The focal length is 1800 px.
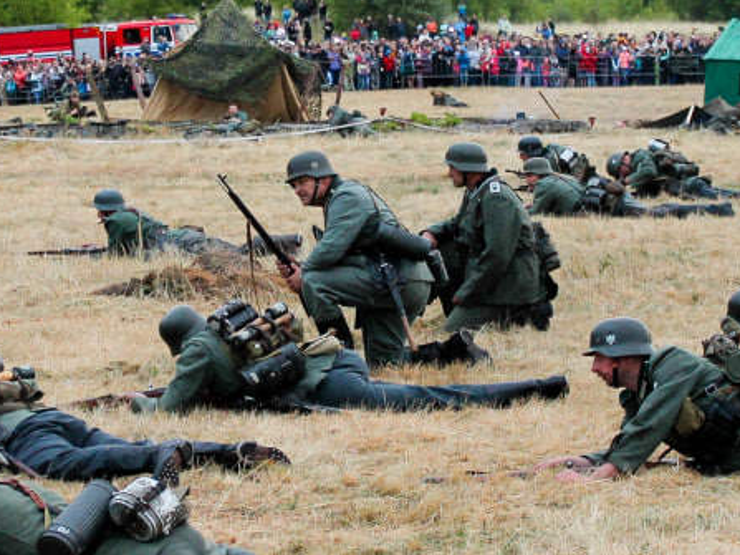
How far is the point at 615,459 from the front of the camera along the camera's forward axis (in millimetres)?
9450

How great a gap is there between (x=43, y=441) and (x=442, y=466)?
215 cm

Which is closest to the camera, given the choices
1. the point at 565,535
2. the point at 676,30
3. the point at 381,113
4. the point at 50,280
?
the point at 565,535

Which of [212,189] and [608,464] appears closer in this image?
[608,464]

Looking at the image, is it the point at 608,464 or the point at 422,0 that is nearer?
the point at 608,464

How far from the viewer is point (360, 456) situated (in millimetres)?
10140

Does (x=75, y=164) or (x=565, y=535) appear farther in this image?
(x=75, y=164)

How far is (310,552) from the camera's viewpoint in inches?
331

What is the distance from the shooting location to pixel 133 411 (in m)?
11.4

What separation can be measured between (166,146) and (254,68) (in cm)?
594

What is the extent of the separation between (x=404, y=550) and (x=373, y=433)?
2282 mm

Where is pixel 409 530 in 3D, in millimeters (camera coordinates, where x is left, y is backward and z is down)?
(-184, -8678, 1196)

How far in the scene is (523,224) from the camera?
1405cm

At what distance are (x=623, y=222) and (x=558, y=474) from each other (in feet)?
36.4

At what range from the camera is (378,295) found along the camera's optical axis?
12967mm

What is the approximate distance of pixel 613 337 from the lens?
9.42 meters

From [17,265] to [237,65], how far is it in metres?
20.3

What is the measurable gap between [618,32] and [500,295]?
5016 cm

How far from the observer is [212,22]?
39.3 metres

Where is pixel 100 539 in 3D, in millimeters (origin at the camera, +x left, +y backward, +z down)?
(1091, -7322, 1054)

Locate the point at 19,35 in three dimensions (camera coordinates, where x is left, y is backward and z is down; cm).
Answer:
(1191, -6033, -819)

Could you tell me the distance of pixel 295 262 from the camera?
15538 millimetres

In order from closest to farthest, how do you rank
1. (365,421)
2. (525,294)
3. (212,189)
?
(365,421)
(525,294)
(212,189)
